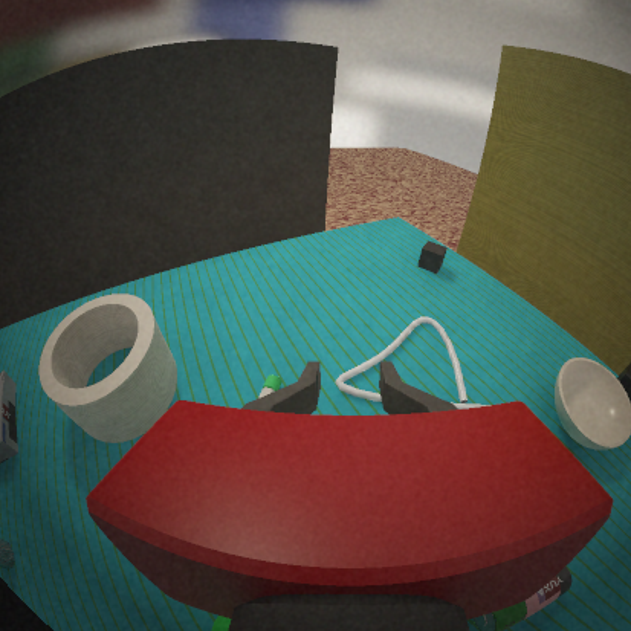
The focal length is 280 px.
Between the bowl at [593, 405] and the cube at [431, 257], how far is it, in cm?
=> Approx. 23.0 cm
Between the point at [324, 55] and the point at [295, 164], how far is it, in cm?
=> Approx. 23.9 cm
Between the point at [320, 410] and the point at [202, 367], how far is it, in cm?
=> Approx. 9.3 cm
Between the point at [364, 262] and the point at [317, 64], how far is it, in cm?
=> Approx. 42.5 cm
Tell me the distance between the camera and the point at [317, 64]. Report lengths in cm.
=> Approx. 39.1 cm
